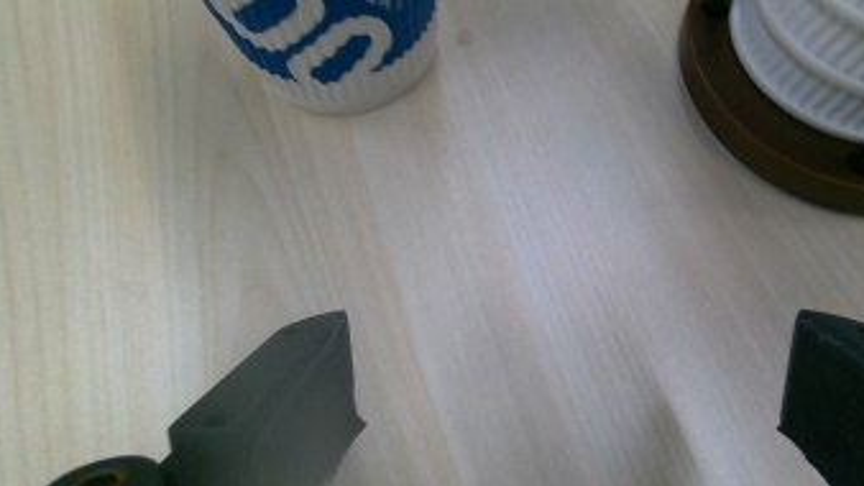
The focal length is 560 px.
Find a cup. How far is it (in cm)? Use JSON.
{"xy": [341, 54], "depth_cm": 14.4}
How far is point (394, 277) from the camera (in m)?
0.149
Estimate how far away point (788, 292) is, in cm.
14.6
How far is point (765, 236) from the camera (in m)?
0.152
